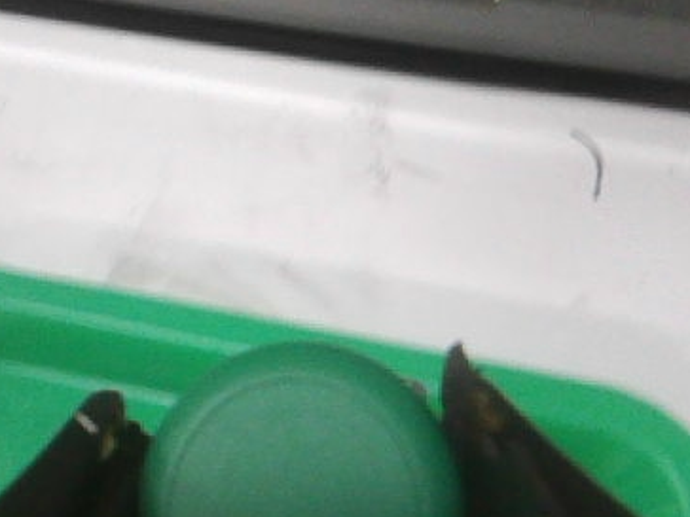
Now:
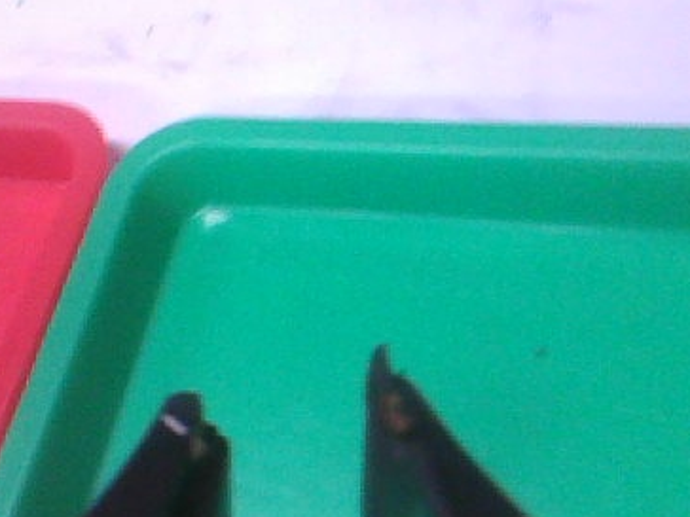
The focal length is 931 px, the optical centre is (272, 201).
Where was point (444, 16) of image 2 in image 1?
[276, 148]
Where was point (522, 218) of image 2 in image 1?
hidden
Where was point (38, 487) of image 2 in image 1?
out of view
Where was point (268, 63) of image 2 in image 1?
[64, 173]
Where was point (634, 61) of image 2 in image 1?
[477, 246]
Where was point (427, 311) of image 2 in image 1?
out of view
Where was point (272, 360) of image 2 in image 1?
out of view
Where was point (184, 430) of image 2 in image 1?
on the gripper
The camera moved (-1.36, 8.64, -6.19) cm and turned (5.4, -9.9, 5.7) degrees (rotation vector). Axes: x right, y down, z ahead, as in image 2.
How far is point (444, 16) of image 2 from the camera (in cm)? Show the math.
Same point in image 1: (276, 148)
Lens distortion: small
Without the rotation = (276, 148) rotated by (-5.4, 9.9, -5.7) degrees = (437, 228)
Disparity in y = 228 - 16 = 212 px
Pixels from centre = 228 - 201 = 27 px
Depth = (focal length · move down - pixels from centre · move ahead) / disparity = (931 · 8.64 - 27 · (-6.19)) / 212 = (8043.84 - (-167.13)) / 212 = 8210.97 / 212 = 38.7 cm
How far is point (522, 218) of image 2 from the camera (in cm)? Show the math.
Same point in image 1: hidden, so can't triangulate
Depth by eye ≈ 32.8 cm
